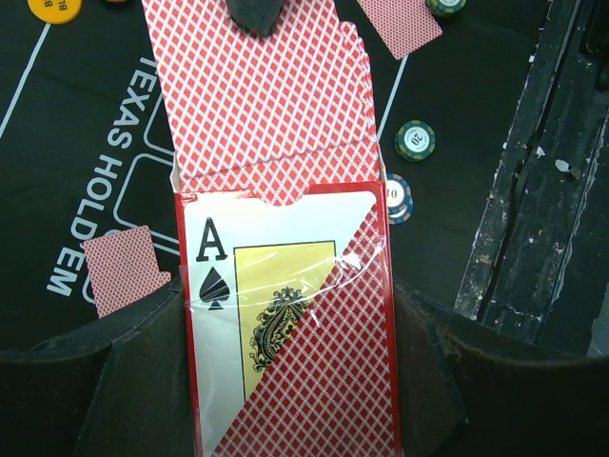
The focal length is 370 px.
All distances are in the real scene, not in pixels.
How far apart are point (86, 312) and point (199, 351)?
33.1 centimetres

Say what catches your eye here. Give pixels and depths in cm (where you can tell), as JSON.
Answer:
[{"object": "yellow disc", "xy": [53, 8]}, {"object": "red-backed cards", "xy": [256, 105], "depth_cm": 11.9}, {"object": "card box", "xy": [315, 409], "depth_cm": 11.3}]

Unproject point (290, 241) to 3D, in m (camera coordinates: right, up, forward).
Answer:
(-0.002, -0.003, 0.113)

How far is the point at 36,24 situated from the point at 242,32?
1.188 ft

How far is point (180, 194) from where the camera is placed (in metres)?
0.113

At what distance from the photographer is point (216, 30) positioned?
12.0cm

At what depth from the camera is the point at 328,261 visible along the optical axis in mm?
113

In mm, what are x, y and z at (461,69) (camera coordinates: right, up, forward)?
(177, 174, 397)

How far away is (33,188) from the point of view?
349 millimetres

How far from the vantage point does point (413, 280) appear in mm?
378

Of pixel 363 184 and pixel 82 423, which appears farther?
pixel 363 184

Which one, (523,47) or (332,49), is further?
(523,47)

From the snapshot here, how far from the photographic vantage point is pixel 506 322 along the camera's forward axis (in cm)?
38.8

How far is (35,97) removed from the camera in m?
0.355

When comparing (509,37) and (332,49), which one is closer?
(332,49)

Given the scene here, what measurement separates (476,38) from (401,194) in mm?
199

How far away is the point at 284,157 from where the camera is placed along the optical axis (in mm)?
117

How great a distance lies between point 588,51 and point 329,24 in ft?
1.473
